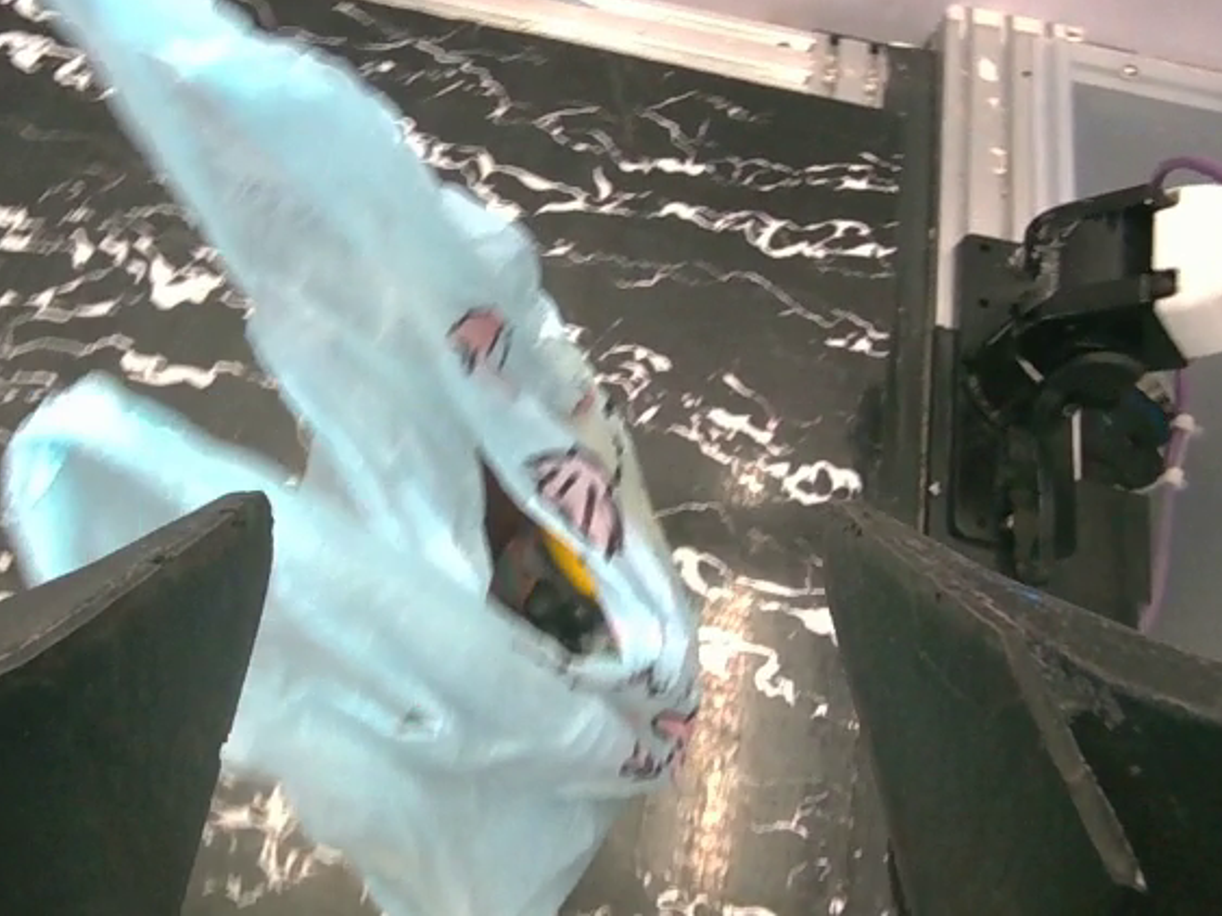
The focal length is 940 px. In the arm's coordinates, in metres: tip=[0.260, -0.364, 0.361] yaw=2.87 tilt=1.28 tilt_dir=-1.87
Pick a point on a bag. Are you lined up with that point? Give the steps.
Bag: at (461, 736)
Where the gripper would land if lowered vertically: (502, 646)
Gap right in the picture ≈ -0.010 m
Gap up in the picture ≈ -0.024 m
Picture right, in the arm's axes = (cos(yaw), sin(yaw)) = (cos(2.87), sin(2.87)) = (-0.963, 0.268)
Picture up, in the arm's axes = (-sin(yaw), cos(yaw)) = (-0.268, -0.963)
Move = gap right * picture right + gap up * picture up = -0.010 * (-0.963, 0.268) + (-0.024) * (-0.268, -0.963) = (0.016, 0.020) m
Goal = tip + move = (0.260, -0.364) + (0.016, 0.020) = (0.276, -0.344) m
Distance to move = sqrt(0.016^2 + 0.020^2) = 0.026 m
Lined up (within 0.02 m)? 0.026 >= 0.02, so no
